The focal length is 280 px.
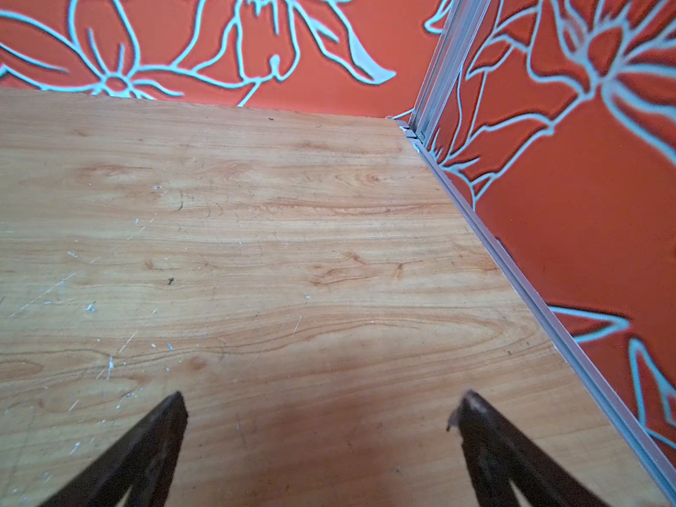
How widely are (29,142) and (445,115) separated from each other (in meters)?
0.529

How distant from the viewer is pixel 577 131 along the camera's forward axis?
292 mm

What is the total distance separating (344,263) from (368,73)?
328mm

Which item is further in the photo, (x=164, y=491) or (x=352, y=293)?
(x=352, y=293)

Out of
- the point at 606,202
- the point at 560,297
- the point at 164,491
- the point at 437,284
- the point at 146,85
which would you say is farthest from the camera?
the point at 146,85

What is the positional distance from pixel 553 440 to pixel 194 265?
262 millimetres

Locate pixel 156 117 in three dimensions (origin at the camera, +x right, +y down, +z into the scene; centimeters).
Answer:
(-22.0, -15.5, 32.6)

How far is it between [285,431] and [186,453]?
50 millimetres

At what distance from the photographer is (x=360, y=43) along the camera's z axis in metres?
0.399

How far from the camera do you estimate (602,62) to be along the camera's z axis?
26.9 cm

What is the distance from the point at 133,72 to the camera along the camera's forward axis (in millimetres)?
354

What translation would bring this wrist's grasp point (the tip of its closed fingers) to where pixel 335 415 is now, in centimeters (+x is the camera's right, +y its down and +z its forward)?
(0.4, 4.0, 7.1)

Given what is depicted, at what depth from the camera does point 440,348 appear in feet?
0.691

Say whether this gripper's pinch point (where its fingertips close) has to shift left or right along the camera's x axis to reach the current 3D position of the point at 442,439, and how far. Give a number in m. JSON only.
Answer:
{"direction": "right", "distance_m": 0.067}

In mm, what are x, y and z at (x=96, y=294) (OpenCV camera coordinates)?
(-160, 25, 180)

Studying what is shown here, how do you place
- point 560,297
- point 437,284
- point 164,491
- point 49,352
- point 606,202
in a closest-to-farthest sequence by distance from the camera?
point 164,491 → point 49,352 → point 437,284 → point 606,202 → point 560,297

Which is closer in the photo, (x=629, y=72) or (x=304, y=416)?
(x=304, y=416)

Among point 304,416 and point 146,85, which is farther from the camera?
point 146,85

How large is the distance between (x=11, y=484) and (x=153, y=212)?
17.2 cm

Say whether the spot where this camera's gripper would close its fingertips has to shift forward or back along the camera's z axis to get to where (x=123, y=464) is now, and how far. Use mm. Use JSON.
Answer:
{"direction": "back", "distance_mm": 30}

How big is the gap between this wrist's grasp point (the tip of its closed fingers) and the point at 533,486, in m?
0.057

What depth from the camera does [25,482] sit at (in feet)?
0.397

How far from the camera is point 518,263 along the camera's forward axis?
0.357m

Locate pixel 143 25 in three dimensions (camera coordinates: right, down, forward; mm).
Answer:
(-238, -260, 325)

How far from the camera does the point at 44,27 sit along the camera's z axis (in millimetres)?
303

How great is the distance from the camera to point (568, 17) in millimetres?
293

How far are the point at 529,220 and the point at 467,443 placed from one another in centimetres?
32.0
